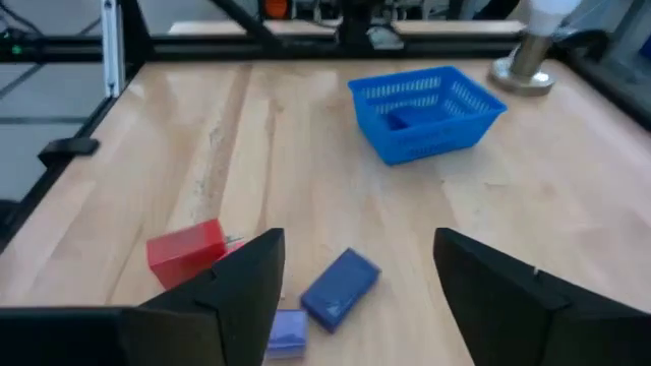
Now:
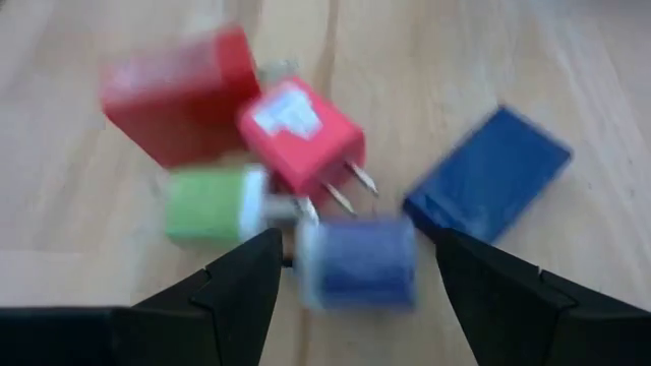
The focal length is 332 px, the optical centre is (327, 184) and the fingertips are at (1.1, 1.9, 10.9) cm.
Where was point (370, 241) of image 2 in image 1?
[282, 321]
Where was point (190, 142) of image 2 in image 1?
[187, 278]
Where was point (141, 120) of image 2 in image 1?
[166, 269]
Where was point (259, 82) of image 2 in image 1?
[226, 245]
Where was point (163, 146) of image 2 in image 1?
[172, 282]
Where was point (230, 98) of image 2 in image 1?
[210, 256]
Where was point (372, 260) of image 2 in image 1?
[283, 332]
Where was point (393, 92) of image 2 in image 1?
[297, 240]
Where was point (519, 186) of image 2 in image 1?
[354, 289]
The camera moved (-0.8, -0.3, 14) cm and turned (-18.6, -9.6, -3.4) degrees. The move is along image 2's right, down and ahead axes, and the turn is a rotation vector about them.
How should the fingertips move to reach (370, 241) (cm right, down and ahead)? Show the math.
Same point in image 1: (282, 321)
Lens distortion: small
Without the rotation = (282, 321) rotated by (18.6, 9.6, 3.4) degrees = (335, 204)
Parallax in y = 204 - 241 = -37 px
Pixels from centre = 204 - 184 = 20 px
Depth = (focal length * move down - pixels from centre * move ahead) / parallax = (332 * (-0.3) - 20 * 14) / (-37) = (-99.6 - 280) / (-37) = -379.6 / (-37) = 10.3 cm
Right of the camera = (x - centre x) * depth / focal length = (370 - 327) * 10.3 / 332 = 1.3 cm
Down from the camera = (y - centre y) * depth / focal length = (241 - 184) * 10.3 / 332 = 1.8 cm
From the fingertips = (right, down, depth) - fingertips = (1.3, 1.8, 10.3) - (1.1, 1.9, 10.9) = (0.2, -0.1, -0.6) cm
Between the fingers? yes
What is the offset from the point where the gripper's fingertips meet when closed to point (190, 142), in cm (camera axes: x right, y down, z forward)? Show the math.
Same point in image 1: (187, 278)
Lens distortion: small
Without the rotation = (187, 278) rotated by (18.6, 9.6, 3.4) degrees = (251, 160)
Parallax in x = 251 - 190 = 61 px
Pixels from centre = 251 - 327 = -76 px
Depth = (focal length * move right - pixels from centre * move ahead) / parallax = (332 * (-0.8) - (-76) * 14) / 61 = (-265.6 - (-1064)) / 61 = 798.4 / 61 = 13.1 cm
Right of the camera = (x - centre x) * depth / focal length = (190 - 327) * 13.1 / 332 = -5.4 cm
Down from the camera = (y - centre y) * depth / focal length = (142 - 184) * 13.1 / 332 = -1.7 cm
From the fingertips = (right, down, depth) - fingertips = (-5.4, -1.7, 13.1) - (1.1, 1.9, 10.9) = (-6.5, -3.6, 2.2) cm
Between the fingers? no
